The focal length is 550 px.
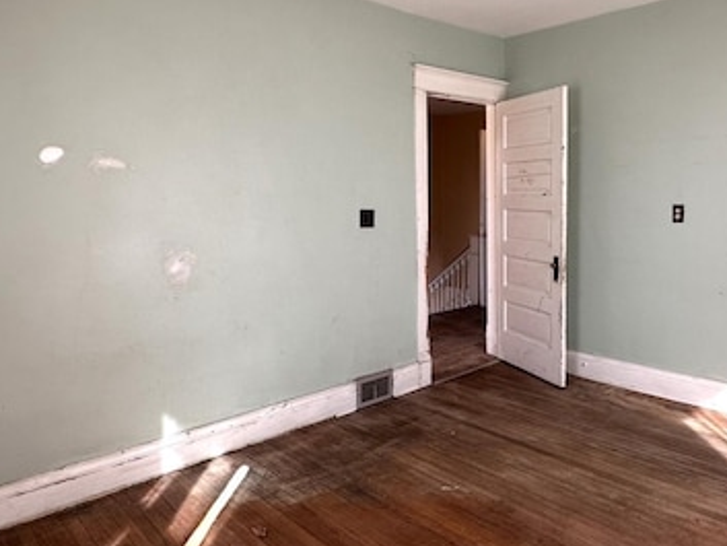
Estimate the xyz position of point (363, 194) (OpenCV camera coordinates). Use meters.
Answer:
(0.02, -0.54, 3.69)

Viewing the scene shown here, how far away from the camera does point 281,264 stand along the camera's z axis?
3385 mm

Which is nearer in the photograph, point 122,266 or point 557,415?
point 122,266

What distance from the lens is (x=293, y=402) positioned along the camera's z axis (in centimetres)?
352

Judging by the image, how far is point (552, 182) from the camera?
3.81 m

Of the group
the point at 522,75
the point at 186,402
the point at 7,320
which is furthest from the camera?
the point at 522,75

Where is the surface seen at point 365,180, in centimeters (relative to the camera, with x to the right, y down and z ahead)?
(4, -63, 368)

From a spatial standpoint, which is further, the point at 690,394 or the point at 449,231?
the point at 449,231

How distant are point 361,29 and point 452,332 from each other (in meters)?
3.25

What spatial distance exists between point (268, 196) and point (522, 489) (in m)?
2.08

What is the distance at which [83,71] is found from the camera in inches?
104

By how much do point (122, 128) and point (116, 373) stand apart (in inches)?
46.7

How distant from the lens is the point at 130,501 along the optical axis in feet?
9.32

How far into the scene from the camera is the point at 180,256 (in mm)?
3019

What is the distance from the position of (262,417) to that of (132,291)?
105cm

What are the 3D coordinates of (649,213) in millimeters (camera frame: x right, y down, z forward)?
(2016, -424, 3639)

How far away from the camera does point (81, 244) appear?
2735mm

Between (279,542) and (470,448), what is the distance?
1.21m

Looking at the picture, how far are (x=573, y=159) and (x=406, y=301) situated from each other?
1687 mm

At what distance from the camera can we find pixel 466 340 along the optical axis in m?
5.36

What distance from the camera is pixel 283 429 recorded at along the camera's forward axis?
348 centimetres

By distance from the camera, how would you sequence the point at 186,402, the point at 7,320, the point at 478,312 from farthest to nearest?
the point at 478,312, the point at 186,402, the point at 7,320

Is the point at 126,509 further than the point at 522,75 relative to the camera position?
No
